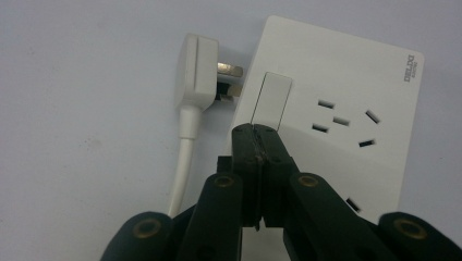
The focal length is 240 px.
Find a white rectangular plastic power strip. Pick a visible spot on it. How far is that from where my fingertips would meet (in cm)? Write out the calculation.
Where the fingertips would meet: pixel (249, 144), depth ≈ 11.2 cm
White rectangular plastic power strip: pixel (332, 84), depth ≈ 11.8 cm
Ahead = object depth - fingertip depth = 11.8 - 11.2 = 0.6 cm
Right of the fingertips ≈ 4.2 cm
Down from the fingertips ≈ -3.0 cm
Straight-line distance = √(ahead² + right² + down²) = √(0.6² + 4.2² + (-3.0)²) = 5.2 cm
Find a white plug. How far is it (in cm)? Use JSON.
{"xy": [199, 66], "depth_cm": 11.4}
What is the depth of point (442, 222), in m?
0.128
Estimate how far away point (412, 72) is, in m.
0.118
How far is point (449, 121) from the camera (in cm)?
13.6
